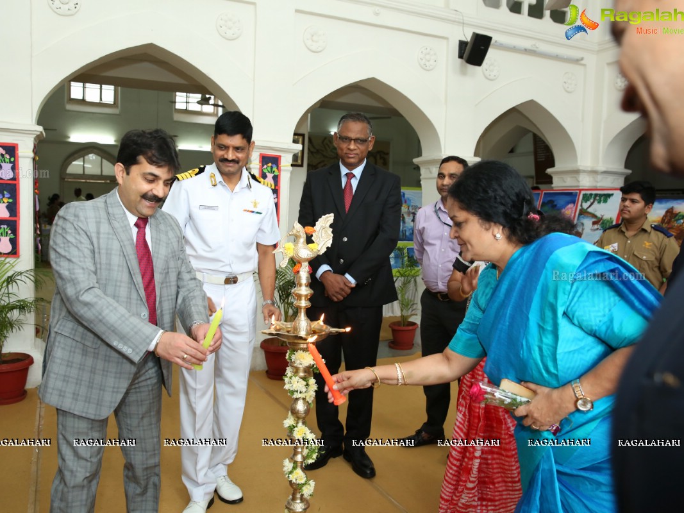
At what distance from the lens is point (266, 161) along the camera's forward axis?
5.69 metres

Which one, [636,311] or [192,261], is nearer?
[636,311]

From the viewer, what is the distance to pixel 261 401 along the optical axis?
4.68 metres

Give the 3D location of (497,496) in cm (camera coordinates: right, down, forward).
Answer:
(70, 108, 256)

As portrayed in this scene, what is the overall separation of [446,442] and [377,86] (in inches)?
163

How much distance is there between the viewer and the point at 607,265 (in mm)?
1575

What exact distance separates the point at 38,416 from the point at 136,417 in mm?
2488

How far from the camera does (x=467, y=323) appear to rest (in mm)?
2084

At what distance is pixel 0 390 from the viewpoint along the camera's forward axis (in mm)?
4459

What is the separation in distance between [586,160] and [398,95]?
304 centimetres

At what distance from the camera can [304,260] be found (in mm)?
1903

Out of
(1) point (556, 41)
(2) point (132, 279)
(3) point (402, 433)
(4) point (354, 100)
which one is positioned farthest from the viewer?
(4) point (354, 100)

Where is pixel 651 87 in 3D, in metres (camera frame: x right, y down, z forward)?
(0.28, -0.15, 0.52)

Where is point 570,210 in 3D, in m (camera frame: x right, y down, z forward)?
(2.98, -0.60, 7.44)

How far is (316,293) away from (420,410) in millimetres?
1693

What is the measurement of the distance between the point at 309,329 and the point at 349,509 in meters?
1.65

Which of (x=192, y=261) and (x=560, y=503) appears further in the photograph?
(x=192, y=261)

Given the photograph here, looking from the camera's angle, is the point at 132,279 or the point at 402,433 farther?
the point at 402,433

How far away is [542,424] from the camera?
1601mm

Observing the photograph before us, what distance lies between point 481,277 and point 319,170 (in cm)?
178

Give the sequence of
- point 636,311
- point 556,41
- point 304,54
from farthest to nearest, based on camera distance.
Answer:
point 556,41
point 304,54
point 636,311

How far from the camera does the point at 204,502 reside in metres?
2.90

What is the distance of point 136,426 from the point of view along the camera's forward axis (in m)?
2.28
